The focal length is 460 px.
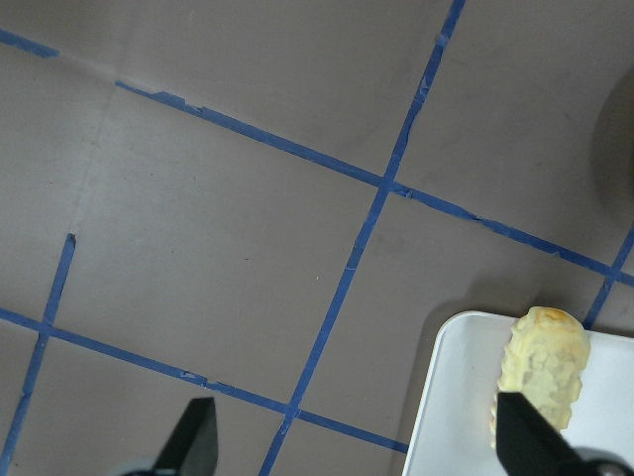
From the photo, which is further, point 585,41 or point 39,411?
point 39,411

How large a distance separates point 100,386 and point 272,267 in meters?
0.20

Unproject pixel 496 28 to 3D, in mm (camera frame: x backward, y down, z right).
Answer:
(-392, -179, 151)

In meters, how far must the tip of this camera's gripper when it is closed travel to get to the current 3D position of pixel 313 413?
0.31

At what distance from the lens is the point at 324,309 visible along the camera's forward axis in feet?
1.42

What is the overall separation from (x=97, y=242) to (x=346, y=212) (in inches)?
8.86

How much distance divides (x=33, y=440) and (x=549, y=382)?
0.49 m

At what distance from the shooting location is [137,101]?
39.3cm

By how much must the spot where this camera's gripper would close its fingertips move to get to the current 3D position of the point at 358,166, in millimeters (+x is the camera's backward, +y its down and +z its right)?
(-249, -121, 23)

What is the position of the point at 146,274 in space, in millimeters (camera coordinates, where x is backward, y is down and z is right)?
(-420, 33, -158)

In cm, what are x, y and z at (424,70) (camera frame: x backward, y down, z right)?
(-39.6, -14.4, 9.1)

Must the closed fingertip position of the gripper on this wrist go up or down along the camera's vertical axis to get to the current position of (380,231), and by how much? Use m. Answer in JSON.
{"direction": "up", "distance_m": 0.064}

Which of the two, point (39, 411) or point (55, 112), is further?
point (39, 411)

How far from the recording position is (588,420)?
0.46m

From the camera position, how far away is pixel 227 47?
1.270ft

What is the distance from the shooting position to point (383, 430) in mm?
457

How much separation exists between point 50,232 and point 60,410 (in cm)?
17.3

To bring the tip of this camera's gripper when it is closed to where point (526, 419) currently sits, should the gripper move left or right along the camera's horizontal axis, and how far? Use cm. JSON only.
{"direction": "right", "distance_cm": 4.5}

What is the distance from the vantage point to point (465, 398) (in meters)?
0.45

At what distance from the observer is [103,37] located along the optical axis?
38.3 centimetres

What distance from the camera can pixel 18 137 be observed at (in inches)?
15.57

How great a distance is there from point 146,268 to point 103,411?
0.15 metres

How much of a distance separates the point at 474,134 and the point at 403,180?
7.4 cm

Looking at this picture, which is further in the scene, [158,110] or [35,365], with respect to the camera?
[35,365]

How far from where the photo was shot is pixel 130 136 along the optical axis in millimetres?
398
